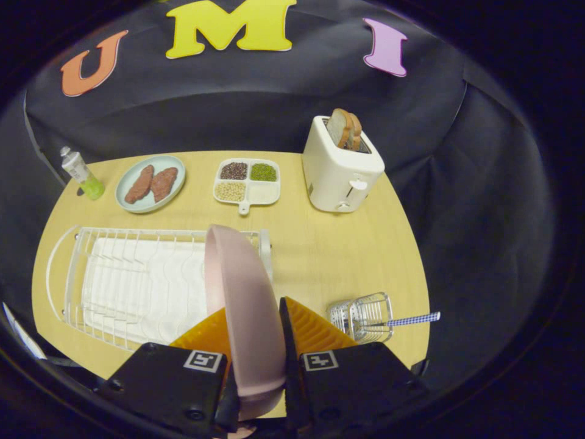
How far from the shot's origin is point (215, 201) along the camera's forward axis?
455 millimetres

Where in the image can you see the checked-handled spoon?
(412, 320)

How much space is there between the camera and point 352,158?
35.3cm

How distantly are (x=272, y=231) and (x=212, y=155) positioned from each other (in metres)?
0.365

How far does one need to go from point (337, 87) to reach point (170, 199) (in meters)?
0.620

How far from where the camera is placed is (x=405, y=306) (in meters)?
0.352

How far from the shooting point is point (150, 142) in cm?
50.8

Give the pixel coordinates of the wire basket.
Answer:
(362, 317)

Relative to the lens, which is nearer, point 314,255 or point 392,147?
point 314,255

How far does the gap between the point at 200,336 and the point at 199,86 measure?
0.641m

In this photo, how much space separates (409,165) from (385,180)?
37.3 cm

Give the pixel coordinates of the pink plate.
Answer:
[243,305]

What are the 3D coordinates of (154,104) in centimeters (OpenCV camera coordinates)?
(-40.6, -42.2, 38.5)

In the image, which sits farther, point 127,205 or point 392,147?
point 392,147

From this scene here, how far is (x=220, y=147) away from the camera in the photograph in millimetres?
617

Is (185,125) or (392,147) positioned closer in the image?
(185,125)

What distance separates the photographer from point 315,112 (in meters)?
0.549

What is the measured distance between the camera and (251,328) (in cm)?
7.5

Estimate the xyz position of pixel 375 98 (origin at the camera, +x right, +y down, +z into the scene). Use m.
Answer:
(0.306, -0.475, 0.503)

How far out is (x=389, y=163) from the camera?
79.1 cm
